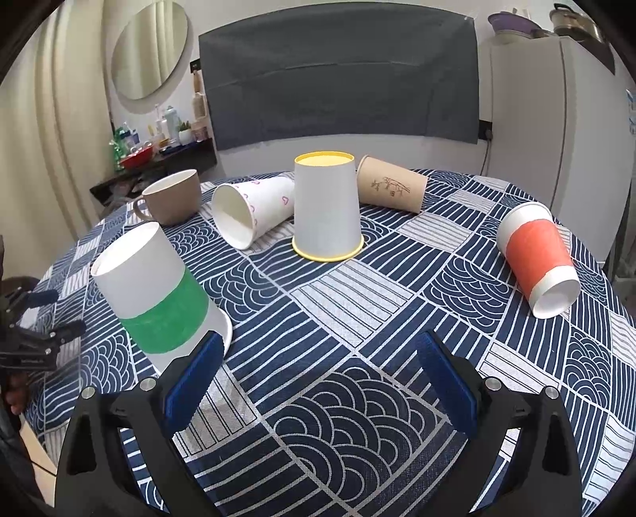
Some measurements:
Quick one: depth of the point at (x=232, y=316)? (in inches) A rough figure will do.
Roughly 7 in.
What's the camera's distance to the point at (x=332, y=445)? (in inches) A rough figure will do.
4 in, roughly.
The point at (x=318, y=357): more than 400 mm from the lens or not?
No
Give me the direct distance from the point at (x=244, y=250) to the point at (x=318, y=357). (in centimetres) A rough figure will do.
Around 16 cm.
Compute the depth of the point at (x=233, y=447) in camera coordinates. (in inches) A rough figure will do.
I'd estimate 4 in.
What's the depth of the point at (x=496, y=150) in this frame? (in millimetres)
I'd estimate 739 mm.
